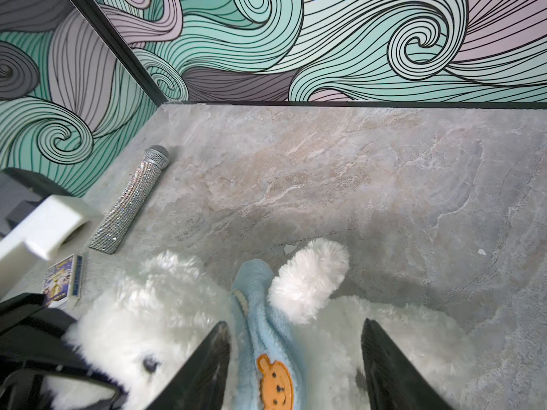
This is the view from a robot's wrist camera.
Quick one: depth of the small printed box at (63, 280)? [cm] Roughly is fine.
Roughly 45cm from the viewpoint.
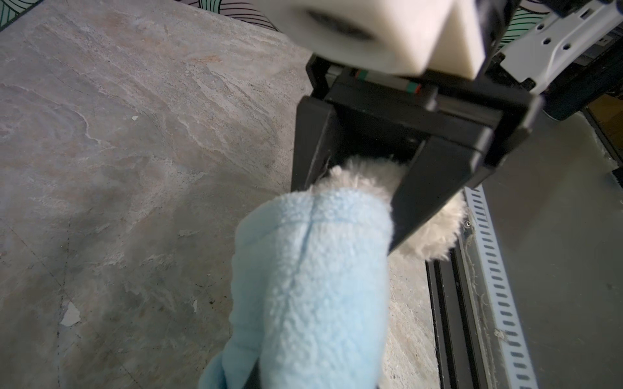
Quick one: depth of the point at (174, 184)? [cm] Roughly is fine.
Roughly 29cm from the viewpoint.
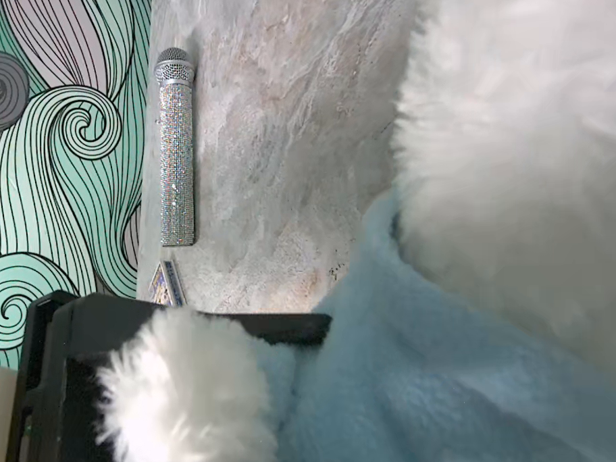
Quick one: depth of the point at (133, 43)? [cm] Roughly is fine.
Roughly 74cm from the viewpoint.
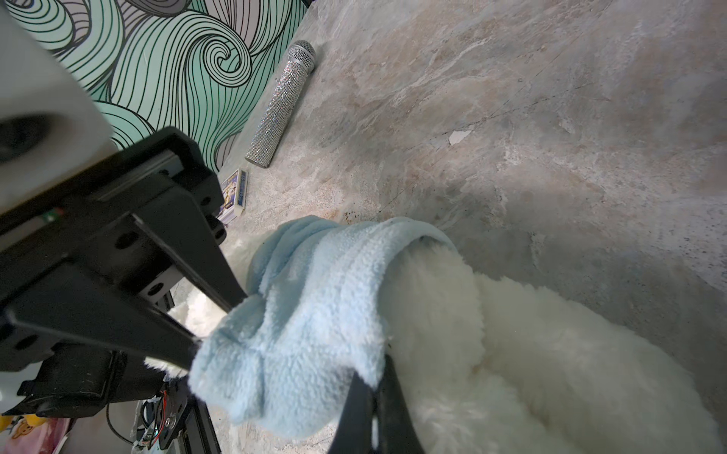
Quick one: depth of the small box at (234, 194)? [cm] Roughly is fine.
Roughly 46cm from the viewpoint.
